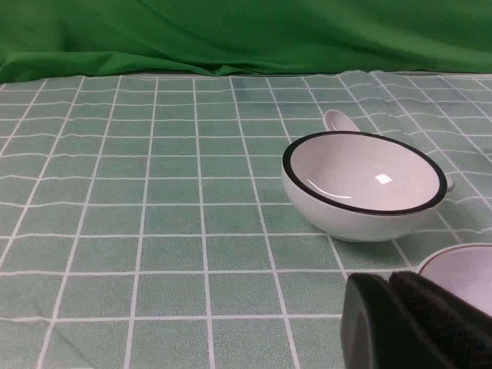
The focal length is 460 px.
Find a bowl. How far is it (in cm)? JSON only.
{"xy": [366, 186], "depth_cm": 36.5}
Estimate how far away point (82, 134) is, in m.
0.477
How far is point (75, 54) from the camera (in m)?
0.593
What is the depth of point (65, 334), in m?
0.273
